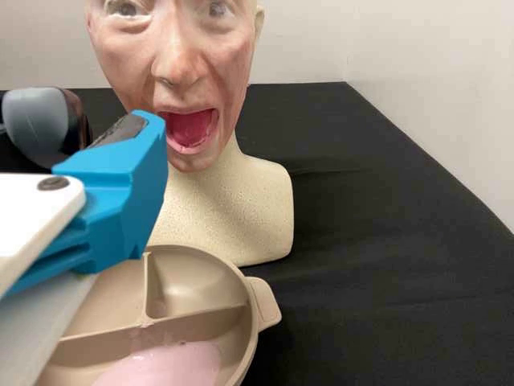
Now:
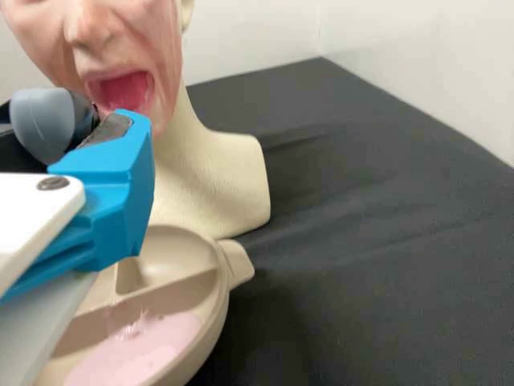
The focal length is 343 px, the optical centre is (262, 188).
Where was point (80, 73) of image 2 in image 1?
[156, 104]
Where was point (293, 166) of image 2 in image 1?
[314, 199]
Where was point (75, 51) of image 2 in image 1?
[158, 84]
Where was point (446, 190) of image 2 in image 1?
[462, 257]
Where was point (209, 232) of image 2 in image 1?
[232, 260]
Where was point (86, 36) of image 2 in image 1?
[177, 79]
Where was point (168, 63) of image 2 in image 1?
[235, 103]
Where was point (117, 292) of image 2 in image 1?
[148, 315]
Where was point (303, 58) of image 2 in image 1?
[327, 80]
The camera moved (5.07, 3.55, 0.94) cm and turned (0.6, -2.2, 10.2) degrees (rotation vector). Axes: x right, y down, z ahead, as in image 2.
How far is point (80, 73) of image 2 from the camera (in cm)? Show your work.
In image 1: (156, 104)
Lens distortion: small
Without the rotation = (156, 104) rotated by (-0.6, 2.2, -10.2) degrees = (158, 127)
Disparity in x = 158 - 80 = 78 px
Pixels from centre = 158 - 262 = -104 px
Depth = (focal length * move right - pixels from centre * move ahead) / disparity = (343 * 5.07 - (-104) * 0.94) / 78 = (1739.01 - (-97.76)) / 78 = 1836.77 / 78 = 23.5 cm
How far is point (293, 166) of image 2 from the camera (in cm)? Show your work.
In image 1: (314, 199)
Lens distortion: small
Without the rotation = (314, 199) rotated by (-0.6, 2.2, -10.2) degrees = (329, 192)
Disparity in x = 329 - 293 = 36 px
Pixels from centre = 329 - 262 = 67 px
Depth = (focal length * move right - pixels from centre * move ahead) / disparity = (343 * 5.07 - 67 * 0.94) / 36 = (1739.01 - 62.98) / 36 = 1676.03 / 36 = 46.6 cm
